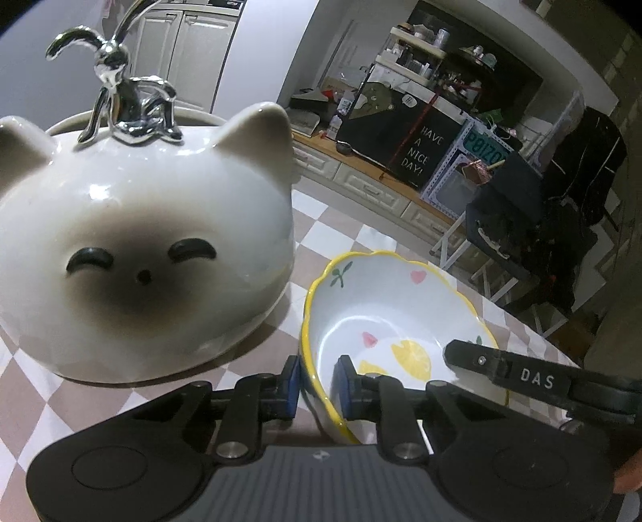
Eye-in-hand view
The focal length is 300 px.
camera depth of the surface at (278, 47): 1.3m
depth difference (the surface at (248, 97) farther than the surface at (190, 423)): 1.5m
the surface at (443, 213) or the surface at (99, 329) in front: the surface at (99, 329)
viewer distance to the surface at (461, 185): 1.5m
direct distance the surface at (190, 423)–the surface at (248, 97): 2.0m
